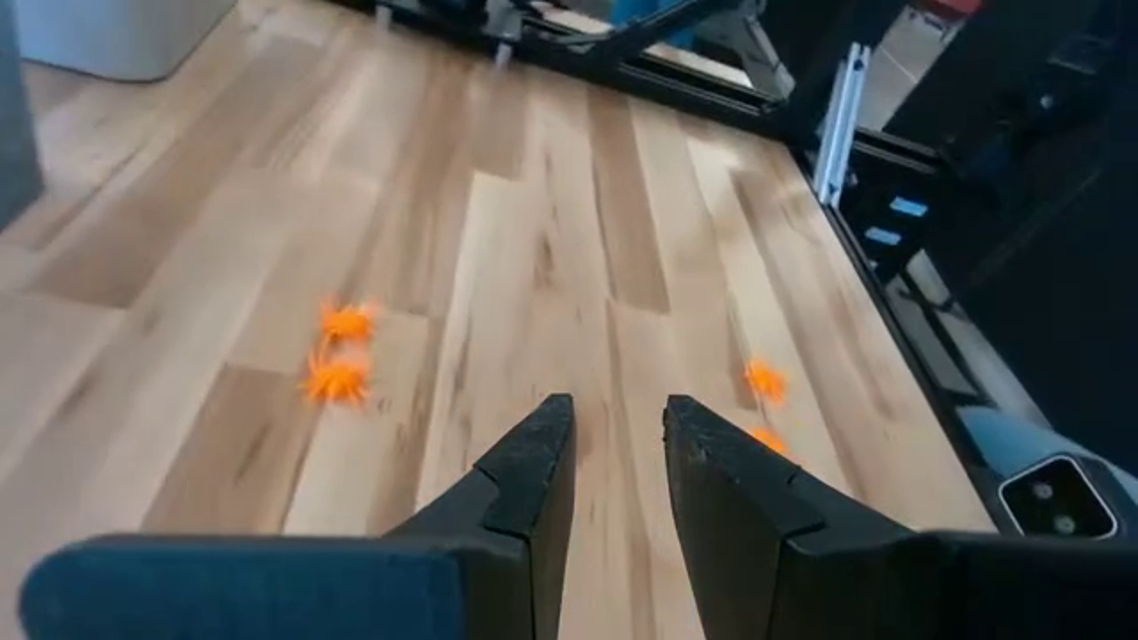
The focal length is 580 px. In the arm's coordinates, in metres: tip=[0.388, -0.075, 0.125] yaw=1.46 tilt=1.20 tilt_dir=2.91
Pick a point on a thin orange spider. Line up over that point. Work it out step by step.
Thin orange spider: at (769, 381)
Where the gripper would land: below the image
Error right in the image ≈ 0.153 m
Error up in the image ≈ 0.164 m
Image right, in the arm's axes = (cos(yaw), sin(yaw)) = (cos(1.46), sin(1.46)) = (0.111, 0.994)
Image up, in the arm's axes = (-sin(yaw), cos(yaw)) = (-0.994, 0.111)
Move = error right × image right + error up × image up = 0.153 × (0.111, 0.994) + 0.164 × (-0.994, 0.111) = (-0.146, 0.170) m
Goal = tip + move = (0.388, -0.075) + (-0.146, 0.170) = (0.242, 0.095) m
Distance to move = √((-0.146)² + 0.170²) = 0.224 m
Lined up before the move (within 0.02 m)? 0.224 ≥ 0.02, so no
